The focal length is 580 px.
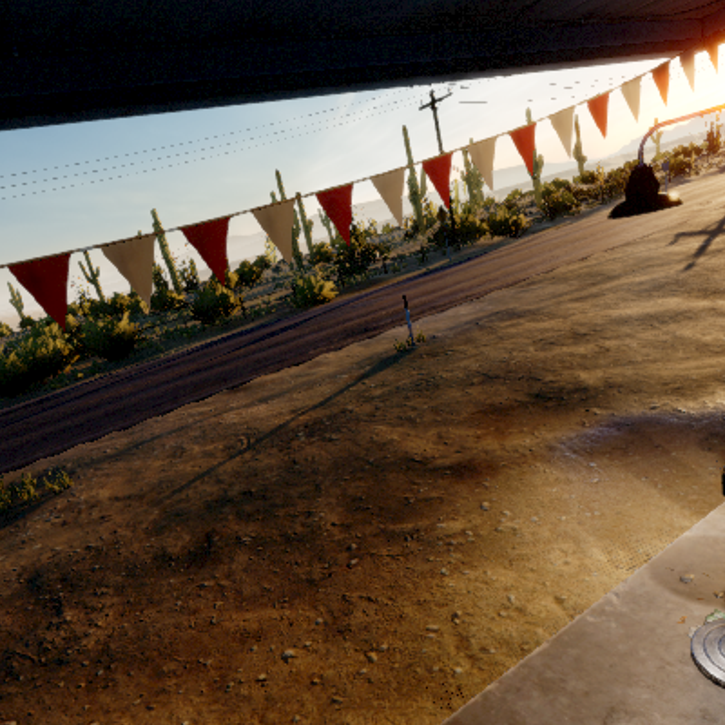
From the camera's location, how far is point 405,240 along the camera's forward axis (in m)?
53.6

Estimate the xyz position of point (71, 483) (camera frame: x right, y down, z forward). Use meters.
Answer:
(-4.56, 1.91, 8.77)

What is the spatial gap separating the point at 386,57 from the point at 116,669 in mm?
5282

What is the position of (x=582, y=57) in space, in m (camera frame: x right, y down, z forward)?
(2.01, -2.76, 5.74)

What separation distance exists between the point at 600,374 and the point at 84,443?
9.27 metres

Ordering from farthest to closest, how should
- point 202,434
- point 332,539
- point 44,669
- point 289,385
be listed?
point 289,385, point 202,434, point 332,539, point 44,669

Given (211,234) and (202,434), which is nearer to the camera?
(211,234)

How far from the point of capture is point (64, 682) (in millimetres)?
4448

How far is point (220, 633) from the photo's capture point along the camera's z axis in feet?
15.5

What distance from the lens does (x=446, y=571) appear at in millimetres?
4988

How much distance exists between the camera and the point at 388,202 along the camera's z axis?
4.56 m

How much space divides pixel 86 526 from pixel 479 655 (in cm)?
560

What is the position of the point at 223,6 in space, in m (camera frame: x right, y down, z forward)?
(-0.76, -1.90, 3.35)

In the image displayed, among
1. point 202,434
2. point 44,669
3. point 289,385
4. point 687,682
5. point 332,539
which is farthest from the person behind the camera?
point 289,385

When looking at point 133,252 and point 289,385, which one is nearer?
point 133,252

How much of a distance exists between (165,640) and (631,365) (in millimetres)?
7539

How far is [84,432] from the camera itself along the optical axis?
38.8 feet

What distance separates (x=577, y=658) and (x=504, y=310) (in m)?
11.2

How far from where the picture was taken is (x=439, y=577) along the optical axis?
4.92m

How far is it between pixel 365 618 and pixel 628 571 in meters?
2.15

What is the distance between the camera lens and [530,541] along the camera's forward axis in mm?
5222

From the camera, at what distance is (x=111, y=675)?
4.44 m

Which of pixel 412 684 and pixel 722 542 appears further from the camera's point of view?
pixel 722 542
